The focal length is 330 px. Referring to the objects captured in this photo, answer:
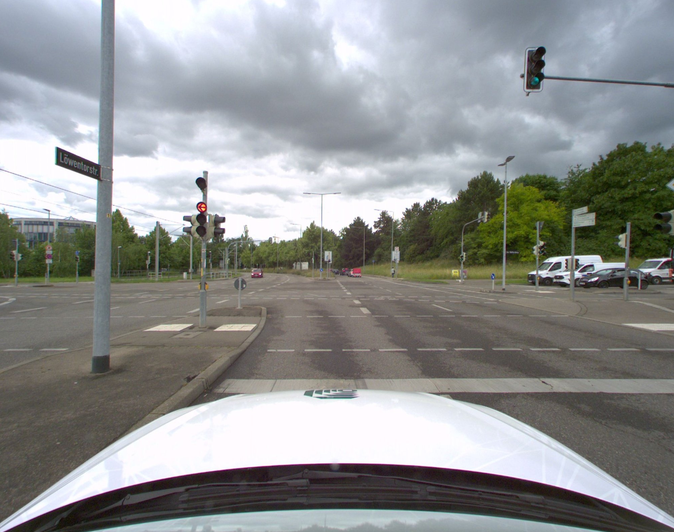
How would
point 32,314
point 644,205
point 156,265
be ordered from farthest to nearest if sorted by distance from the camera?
point 156,265 > point 644,205 > point 32,314

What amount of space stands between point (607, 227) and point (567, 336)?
4976 centimetres

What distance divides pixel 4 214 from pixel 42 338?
5519cm

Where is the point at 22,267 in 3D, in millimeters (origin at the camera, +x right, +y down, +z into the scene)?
(-44647, 258, 44613)

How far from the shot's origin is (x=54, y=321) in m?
9.28

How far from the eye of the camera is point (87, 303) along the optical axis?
14755mm

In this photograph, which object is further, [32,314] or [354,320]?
[32,314]

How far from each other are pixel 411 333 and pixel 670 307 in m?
10.7

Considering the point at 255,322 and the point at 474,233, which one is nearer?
the point at 255,322

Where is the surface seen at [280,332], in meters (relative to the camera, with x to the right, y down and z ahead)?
(-1.35, 1.55, 7.67)

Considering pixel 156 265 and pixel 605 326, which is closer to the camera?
pixel 605 326

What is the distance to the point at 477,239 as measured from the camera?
160 feet

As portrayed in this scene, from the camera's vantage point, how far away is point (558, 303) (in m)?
13.1

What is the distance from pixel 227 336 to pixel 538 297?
15230 millimetres

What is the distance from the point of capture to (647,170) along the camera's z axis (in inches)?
1703

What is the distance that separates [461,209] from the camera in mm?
57200

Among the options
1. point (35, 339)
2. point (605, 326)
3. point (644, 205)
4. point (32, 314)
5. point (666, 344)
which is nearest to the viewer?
point (666, 344)

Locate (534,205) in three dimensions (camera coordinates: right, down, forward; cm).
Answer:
(2779, -844, 4699)

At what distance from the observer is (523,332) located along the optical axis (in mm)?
7609

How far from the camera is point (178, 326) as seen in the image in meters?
8.23

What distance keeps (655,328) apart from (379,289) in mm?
16605

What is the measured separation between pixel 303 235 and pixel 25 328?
64599 mm

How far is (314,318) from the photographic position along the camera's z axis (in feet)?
31.8
